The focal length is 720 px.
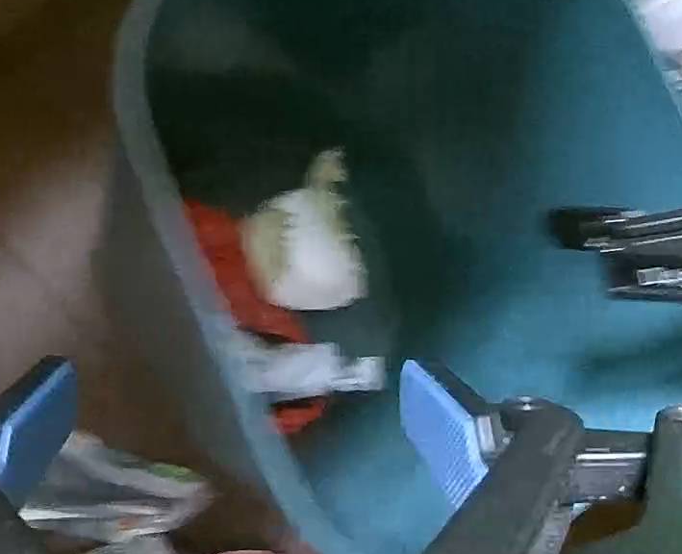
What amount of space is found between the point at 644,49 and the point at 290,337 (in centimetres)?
26.9

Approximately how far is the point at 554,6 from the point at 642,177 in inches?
3.32

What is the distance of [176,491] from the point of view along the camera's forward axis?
0.430 m

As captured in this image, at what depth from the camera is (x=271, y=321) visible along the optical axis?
0.437 metres

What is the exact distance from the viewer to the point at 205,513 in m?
0.439

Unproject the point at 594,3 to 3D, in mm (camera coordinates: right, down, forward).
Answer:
(112, -112, 277)

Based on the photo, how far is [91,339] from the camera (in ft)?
1.423

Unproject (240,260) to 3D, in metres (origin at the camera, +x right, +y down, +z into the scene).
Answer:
(-0.060, -0.010, 0.427)

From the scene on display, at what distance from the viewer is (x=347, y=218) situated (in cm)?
45.0

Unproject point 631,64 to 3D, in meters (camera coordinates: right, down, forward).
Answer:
(0.125, -0.085, 0.277)

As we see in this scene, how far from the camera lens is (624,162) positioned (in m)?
0.297

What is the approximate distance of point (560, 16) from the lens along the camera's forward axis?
0.965ft

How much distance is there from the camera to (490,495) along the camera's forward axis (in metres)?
0.079

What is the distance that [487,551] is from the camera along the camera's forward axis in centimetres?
6.8

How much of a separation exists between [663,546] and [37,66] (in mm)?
479
